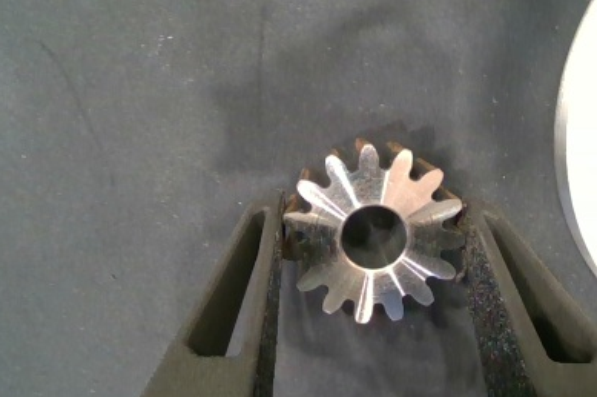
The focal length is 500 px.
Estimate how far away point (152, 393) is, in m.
0.070
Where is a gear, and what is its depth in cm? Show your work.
Position in the image: (375, 233)
Endpoints: (368, 321), (375, 149)
Size in the image = sqrt((375 - 368)^2 + (321 - 149)^2) = 172 px
Actual size ≈ 4.3 cm
Distance = focal length * actual size / size in the image = 500 * 4.3 / 172 = 12.5 cm
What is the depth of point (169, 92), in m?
0.127
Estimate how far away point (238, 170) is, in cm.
13.2
